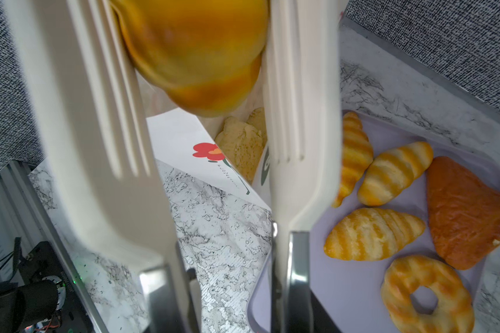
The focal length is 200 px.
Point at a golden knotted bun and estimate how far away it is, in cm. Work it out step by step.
Location: (437, 329)
Endpoints: (393, 322), (460, 279)
Size in pixels = √((460 - 393)² + (322 - 279)²) = 80 px
Actual size ≈ 10.2 cm
Depth = focal length · actual size / size in pixels = 200 · 10.2 / 80 = 25.5 cm
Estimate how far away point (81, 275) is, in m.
0.379
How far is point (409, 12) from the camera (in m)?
0.342
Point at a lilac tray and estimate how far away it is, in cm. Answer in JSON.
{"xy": [346, 283], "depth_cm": 30.0}
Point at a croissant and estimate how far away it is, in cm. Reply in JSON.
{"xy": [373, 232], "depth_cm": 26.9}
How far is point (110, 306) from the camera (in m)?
0.357
